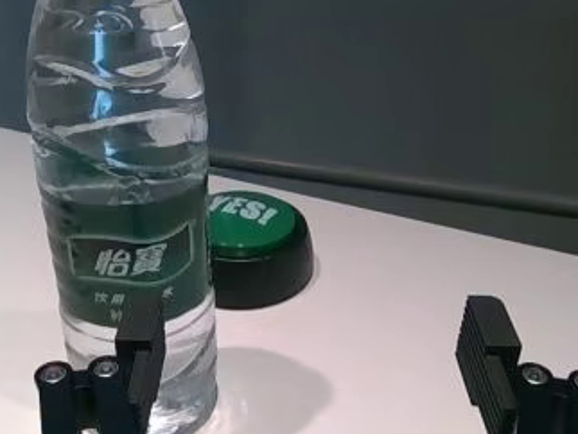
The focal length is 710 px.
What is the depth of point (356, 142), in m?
1.012
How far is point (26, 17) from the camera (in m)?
0.759
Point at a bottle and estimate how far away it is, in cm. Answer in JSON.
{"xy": [115, 110], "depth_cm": 22.2}
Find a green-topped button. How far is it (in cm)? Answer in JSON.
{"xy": [259, 237], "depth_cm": 38.6}
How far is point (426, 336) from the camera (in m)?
0.374
